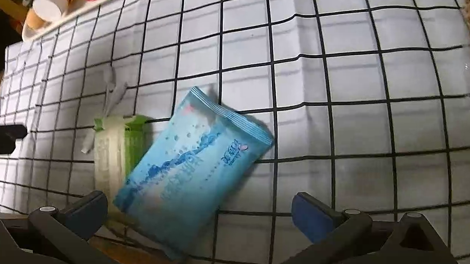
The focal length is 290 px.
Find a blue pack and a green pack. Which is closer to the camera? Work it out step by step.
Blue pack: pixel (194, 165), depth ≈ 21.4 cm
Green pack: pixel (113, 151), depth ≈ 25.3 cm
Depths: 21.4 < 25.3
Answer: blue pack
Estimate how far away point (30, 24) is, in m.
0.406
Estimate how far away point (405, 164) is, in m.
0.160
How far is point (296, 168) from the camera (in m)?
0.196
